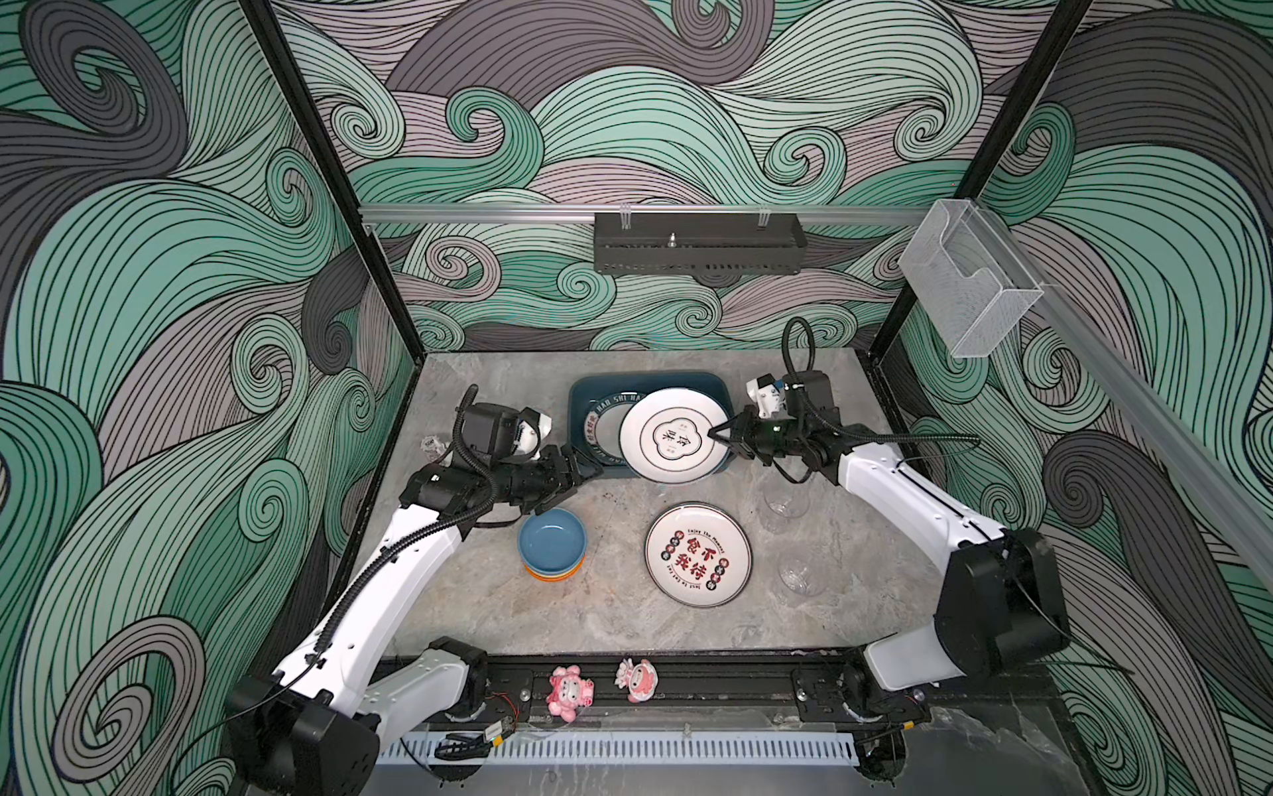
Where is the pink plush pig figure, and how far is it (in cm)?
(569, 692), 72.0 cm
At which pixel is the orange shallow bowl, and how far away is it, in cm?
(551, 578), 81.1 cm
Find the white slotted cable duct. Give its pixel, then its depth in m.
(654, 747), 0.710 m
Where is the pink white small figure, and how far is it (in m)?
(640, 680), 0.734 m
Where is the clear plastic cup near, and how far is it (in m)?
(799, 576), 0.873 m
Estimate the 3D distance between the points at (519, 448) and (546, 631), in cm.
34.7
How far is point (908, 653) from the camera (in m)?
0.574
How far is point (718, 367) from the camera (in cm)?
122.6
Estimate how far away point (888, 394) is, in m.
1.235
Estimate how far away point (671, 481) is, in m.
0.797
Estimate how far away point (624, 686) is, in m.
0.741
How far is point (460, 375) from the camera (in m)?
1.204
